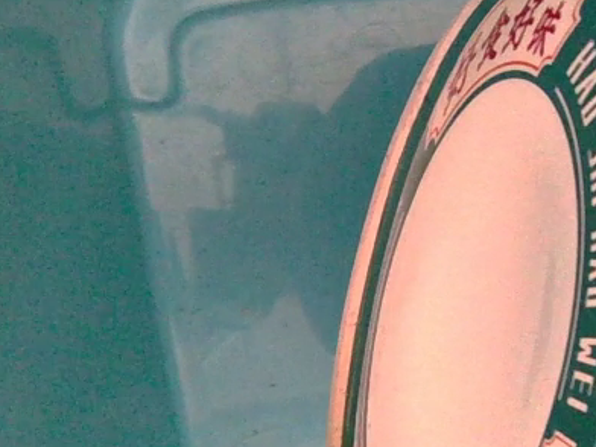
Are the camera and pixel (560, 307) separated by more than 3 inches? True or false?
True.
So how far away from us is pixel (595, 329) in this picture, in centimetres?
18.0 centimetres.
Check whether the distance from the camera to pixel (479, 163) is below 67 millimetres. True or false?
False.
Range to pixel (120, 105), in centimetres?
20.3 centimetres.
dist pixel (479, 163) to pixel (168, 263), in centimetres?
12.1 centimetres.
